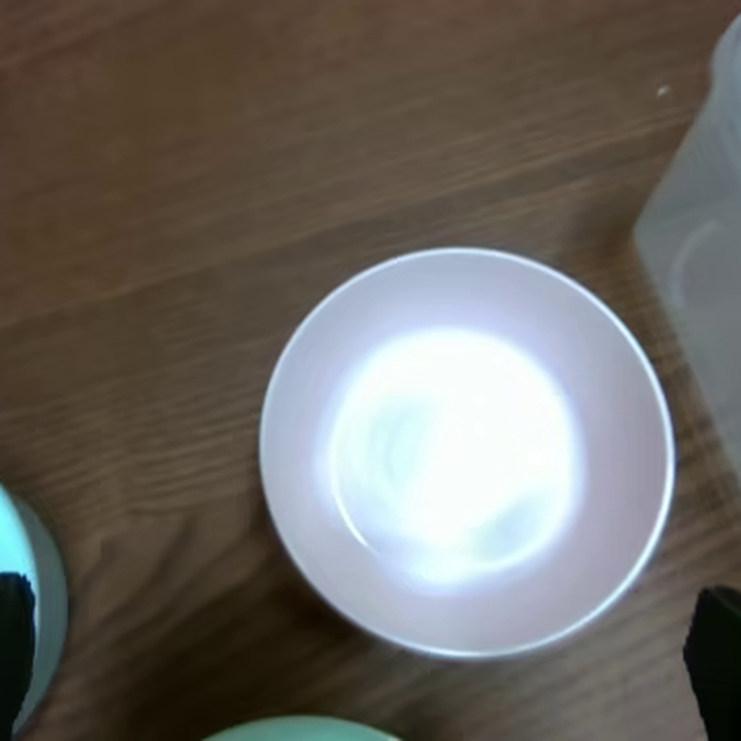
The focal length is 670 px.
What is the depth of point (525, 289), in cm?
21.0
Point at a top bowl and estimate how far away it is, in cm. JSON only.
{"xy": [468, 449], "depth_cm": 23.1}
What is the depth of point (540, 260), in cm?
25.7
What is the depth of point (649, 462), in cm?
19.4
